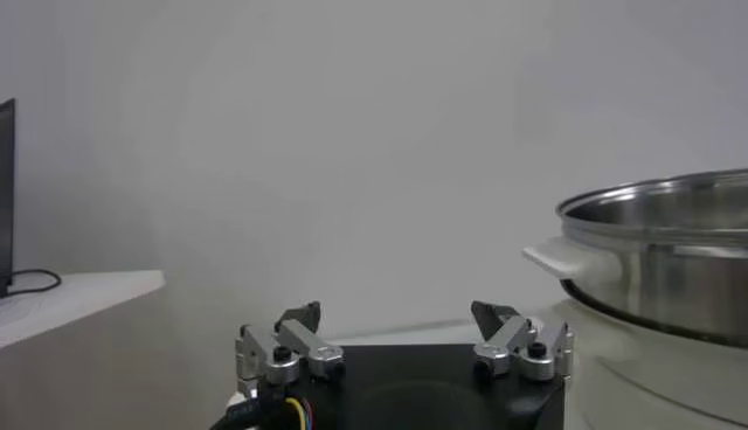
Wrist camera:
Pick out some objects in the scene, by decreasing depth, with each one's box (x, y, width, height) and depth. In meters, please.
1. black monitor: [0, 99, 15, 199]; 0.486 m
2. white shelf: [0, 271, 165, 77]; 0.350 m
3. stainless steel pot: [524, 169, 224, 179]; 0.245 m

